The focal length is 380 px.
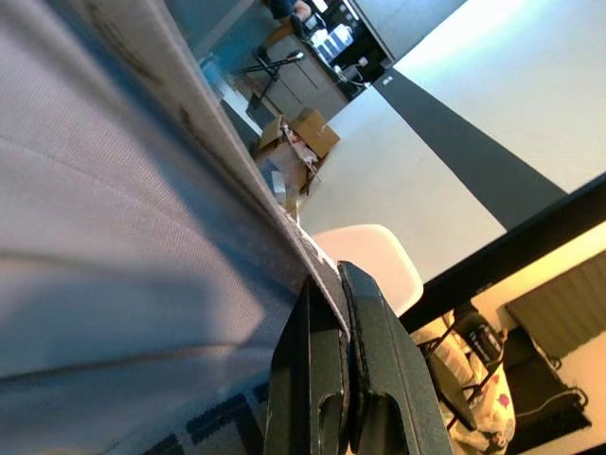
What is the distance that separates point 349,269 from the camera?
0.309 feet

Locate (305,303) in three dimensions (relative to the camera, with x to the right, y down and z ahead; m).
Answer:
(0.001, 0.018, 0.082)

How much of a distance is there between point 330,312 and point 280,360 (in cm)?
1.4

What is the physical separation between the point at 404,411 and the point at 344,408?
0.42 inches

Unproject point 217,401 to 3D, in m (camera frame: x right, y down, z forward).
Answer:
(-0.024, 0.051, 0.109)

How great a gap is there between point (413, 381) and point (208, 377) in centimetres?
6.4

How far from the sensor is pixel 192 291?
106 mm

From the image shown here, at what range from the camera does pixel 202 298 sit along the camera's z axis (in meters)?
0.107

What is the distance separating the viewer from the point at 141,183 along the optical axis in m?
0.092

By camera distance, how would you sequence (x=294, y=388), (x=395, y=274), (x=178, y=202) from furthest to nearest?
(x=395, y=274) → (x=178, y=202) → (x=294, y=388)

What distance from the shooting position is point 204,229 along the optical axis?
97mm

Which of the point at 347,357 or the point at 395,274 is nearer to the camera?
the point at 347,357

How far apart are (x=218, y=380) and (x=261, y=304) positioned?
0.089ft

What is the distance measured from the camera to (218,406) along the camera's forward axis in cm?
10.9

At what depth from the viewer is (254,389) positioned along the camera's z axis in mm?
107

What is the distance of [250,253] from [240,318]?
0.074 feet

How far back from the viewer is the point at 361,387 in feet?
0.223

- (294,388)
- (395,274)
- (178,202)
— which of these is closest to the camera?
(294,388)

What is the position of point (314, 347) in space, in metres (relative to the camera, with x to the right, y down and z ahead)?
(0.002, 0.024, 0.074)

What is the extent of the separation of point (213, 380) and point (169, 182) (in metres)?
0.059

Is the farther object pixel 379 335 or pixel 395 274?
pixel 395 274

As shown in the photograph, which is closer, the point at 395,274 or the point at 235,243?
the point at 235,243

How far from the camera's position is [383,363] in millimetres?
72
